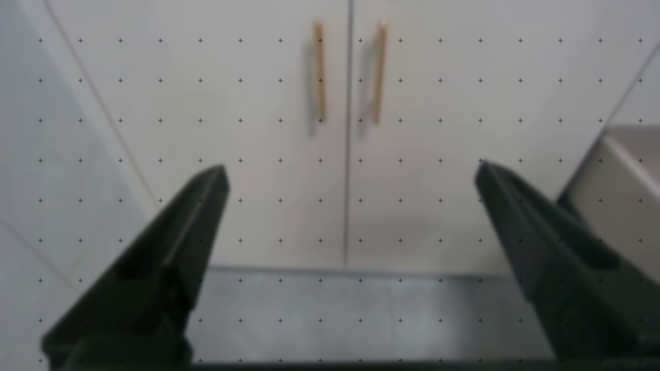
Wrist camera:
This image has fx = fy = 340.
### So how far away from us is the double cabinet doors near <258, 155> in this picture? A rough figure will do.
Approximately 569 mm

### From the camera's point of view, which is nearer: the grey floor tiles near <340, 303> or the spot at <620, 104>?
The spot at <620, 104>

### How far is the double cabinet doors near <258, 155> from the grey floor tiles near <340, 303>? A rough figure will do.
Approximately 489 mm

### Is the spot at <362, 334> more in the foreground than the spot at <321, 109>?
No

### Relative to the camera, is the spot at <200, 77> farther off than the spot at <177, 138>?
No

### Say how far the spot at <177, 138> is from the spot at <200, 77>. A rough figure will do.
Approximately 130 mm

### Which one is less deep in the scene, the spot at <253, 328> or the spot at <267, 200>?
The spot at <267, 200>

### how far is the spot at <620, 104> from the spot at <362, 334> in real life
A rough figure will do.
Approximately 671 mm

